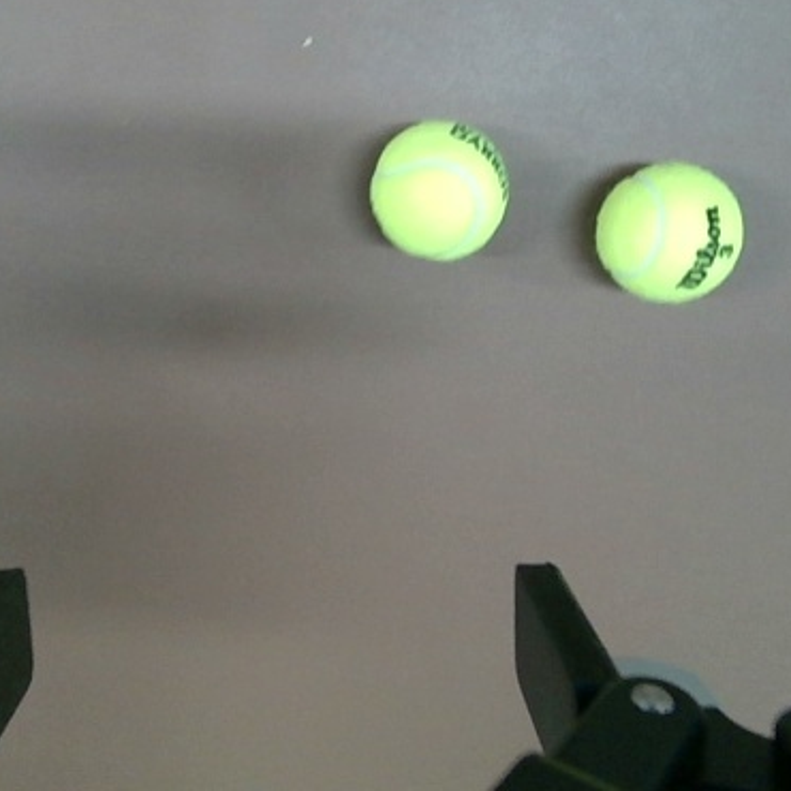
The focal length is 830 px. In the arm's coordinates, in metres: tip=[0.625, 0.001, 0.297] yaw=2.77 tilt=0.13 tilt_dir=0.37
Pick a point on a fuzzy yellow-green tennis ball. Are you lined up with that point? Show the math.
Fuzzy yellow-green tennis ball: at (439, 187)
Going straight down, the gripper lands at: (353, 281)
Error right in the image ≈ 0.043 m
Error up in the image ≈ 0.057 m
Image right, in the arm's axes = (cos(yaw), sin(yaw)) = (cos(2.77), sin(2.77)) = (-0.932, 0.363)
Image up, in the arm's axes = (-sin(yaw), cos(yaw)) = (-0.363, -0.932)
Move = error right × image right + error up × image up = 0.043 × (-0.932, 0.363) + 0.057 × (-0.363, -0.932) = (-0.061, -0.038) m
Target = tip + move = (0.625, 0.001) + (-0.061, -0.038) = (0.564, -0.037) m
Distance to move = √((-0.061)² + (-0.038)²) = 0.072 m
Lined up (within 0.02 m)? 0.072 ≥ 0.02, so no
